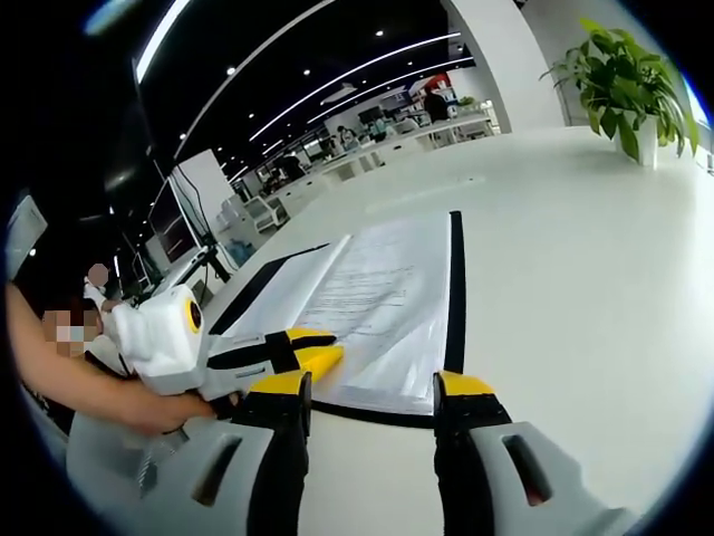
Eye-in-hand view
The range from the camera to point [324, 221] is 651 mm.
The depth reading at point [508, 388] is 125 mm.
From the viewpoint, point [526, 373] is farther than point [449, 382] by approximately 32 mm.
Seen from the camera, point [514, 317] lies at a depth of 165 mm.
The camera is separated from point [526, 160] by 424 mm.
